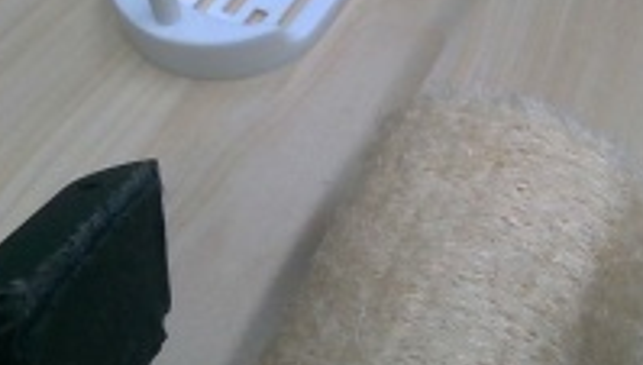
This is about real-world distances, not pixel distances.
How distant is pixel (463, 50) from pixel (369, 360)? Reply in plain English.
The estimated distance from pixel (463, 50) to pixel (369, 360) is 13.0 cm.
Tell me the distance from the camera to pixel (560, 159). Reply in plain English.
Pixel (560, 159) sits 11.7 cm from the camera.
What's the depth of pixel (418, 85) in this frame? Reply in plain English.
As far as I can tell, pixel (418, 85) is 20.3 cm from the camera.
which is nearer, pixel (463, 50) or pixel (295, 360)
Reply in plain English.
When pixel (463, 50) and pixel (295, 360) are compared by distance to the camera, the closer is pixel (295, 360).
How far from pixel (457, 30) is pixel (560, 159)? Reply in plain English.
Taking depth into account, pixel (560, 159) and pixel (457, 30) are 10.5 cm apart.
